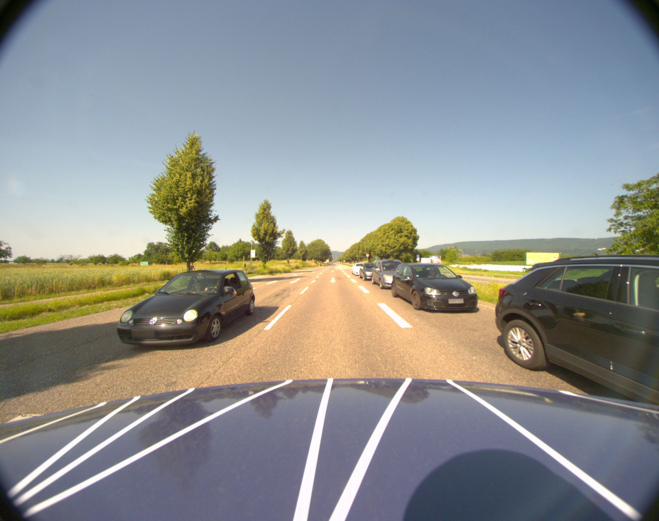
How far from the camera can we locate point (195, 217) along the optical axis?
1629 centimetres

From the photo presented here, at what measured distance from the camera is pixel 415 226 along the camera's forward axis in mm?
74032

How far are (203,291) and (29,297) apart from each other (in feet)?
45.8

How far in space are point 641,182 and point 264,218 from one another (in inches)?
1615

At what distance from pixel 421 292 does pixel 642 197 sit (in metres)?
28.6

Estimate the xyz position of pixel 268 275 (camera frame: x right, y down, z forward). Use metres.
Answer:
(-8.70, 1.67, 32.21)

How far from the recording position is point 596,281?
2526mm

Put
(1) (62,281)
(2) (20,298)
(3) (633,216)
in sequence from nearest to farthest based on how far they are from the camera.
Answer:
(2) (20,298)
(1) (62,281)
(3) (633,216)

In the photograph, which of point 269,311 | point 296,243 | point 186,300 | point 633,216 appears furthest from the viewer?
point 296,243

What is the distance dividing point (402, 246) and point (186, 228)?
66029 millimetres

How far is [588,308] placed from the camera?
2.91m

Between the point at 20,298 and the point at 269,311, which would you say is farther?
the point at 20,298

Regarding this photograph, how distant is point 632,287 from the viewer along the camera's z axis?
223cm

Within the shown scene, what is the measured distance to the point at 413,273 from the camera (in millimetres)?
8058

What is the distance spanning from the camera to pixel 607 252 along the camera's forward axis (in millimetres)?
22654

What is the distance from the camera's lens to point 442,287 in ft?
22.5

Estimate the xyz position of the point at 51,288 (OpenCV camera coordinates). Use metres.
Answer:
(-15.98, 1.47, 13.26)

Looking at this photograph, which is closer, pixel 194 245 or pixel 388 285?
pixel 388 285

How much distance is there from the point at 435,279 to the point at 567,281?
5883 millimetres

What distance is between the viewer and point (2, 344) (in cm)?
534

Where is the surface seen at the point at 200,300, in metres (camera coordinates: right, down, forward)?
(-3.34, 0.94, 5.94)

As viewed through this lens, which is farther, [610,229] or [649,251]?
[610,229]

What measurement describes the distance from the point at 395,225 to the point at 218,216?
64.6 metres
